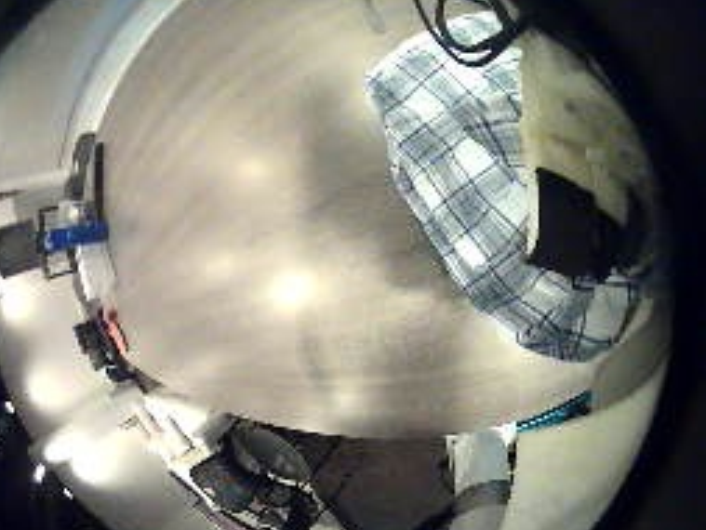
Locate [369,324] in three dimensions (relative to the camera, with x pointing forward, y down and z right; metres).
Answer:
(0.221, 0.064, 0.019)

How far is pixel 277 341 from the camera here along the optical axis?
0.257 metres

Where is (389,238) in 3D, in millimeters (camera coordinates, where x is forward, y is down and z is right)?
(204, -25, 35)

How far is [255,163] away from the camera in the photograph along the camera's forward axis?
22.5 cm

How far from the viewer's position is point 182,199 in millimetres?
266

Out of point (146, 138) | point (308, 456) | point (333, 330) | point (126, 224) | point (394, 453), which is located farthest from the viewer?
point (308, 456)

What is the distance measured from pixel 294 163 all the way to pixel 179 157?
23.7 centimetres

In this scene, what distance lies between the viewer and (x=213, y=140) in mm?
235

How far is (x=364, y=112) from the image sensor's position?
0.189 metres

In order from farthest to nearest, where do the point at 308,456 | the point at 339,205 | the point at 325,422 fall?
the point at 308,456 > the point at 325,422 > the point at 339,205

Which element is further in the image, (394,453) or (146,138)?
(394,453)

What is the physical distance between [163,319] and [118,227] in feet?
1.145

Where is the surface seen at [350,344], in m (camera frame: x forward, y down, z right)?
(0.230, 0.091, -0.001)

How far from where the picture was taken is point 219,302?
0.276 metres

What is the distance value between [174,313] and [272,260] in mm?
297

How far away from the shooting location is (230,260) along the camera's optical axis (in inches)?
10.09

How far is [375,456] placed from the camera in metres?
1.227

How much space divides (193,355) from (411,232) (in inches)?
17.90

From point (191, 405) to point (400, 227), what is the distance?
189.9 cm

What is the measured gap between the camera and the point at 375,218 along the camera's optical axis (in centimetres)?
20.4

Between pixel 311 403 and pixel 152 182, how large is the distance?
515 millimetres

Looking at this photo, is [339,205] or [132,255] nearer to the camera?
[339,205]

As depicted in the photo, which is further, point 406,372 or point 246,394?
point 246,394
